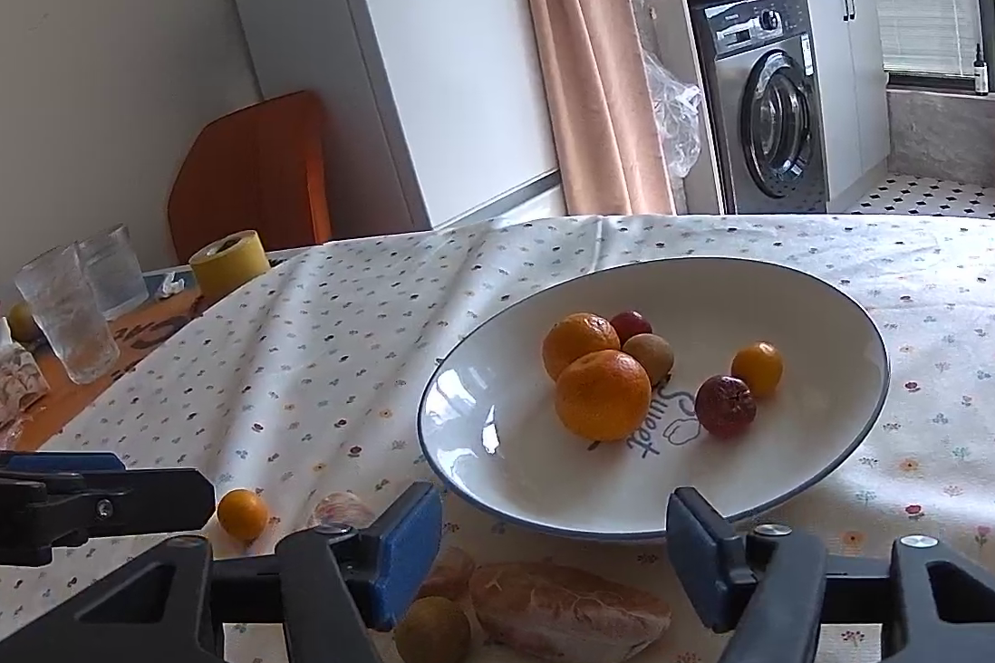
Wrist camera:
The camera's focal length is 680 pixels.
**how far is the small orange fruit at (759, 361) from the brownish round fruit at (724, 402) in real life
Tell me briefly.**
My estimate is 3.2 cm.

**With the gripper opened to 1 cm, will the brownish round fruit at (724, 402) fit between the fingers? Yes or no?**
No

